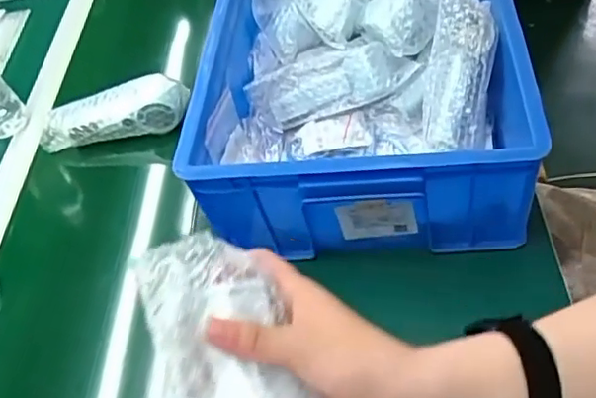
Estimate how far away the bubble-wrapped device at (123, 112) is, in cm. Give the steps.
Edge pixels: (45, 124), (188, 99)
Physical size ≈ 19.8 cm
Size in pixels = √((188 − 45)² + (124 − 99)²) = 145 px
Focal length ≈ 600 px
Distance = focal length × physical size / size in pixels = 600 × 19.8 / 145 = 81.9 cm
